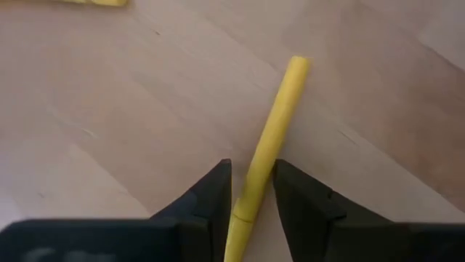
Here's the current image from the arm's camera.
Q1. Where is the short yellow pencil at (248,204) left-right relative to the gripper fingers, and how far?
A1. left by 3 mm

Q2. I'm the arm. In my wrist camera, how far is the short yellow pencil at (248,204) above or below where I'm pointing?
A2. down by 11 mm

